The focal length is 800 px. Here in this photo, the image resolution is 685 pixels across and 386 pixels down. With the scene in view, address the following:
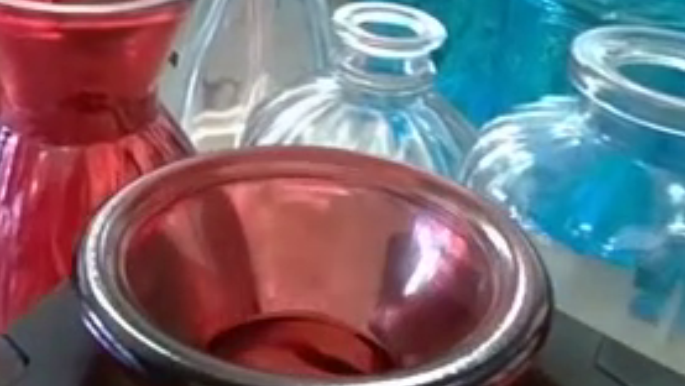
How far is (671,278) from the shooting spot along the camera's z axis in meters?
0.139

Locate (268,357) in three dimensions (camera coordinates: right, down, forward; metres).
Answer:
(-0.008, 0.018, 0.090)

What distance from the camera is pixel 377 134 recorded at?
0.186 m

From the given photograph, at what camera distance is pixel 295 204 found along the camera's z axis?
9.2 centimetres

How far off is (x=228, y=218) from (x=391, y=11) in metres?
0.120

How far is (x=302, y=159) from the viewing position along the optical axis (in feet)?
0.300

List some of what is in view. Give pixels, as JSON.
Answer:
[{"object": "round red glass vase", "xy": [312, 350]}]

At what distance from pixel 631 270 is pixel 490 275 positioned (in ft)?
0.213

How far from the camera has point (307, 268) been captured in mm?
94

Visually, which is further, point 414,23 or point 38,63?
point 414,23

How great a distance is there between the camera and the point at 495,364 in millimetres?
72

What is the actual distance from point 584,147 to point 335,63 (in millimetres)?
69

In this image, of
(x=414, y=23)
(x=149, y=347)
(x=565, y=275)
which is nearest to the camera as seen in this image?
(x=149, y=347)

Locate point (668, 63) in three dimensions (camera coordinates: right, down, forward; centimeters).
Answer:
(5.6, -2.3, 14.9)

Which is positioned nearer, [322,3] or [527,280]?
[527,280]

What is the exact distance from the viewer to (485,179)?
15.1 centimetres

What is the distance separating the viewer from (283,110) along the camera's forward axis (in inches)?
7.70
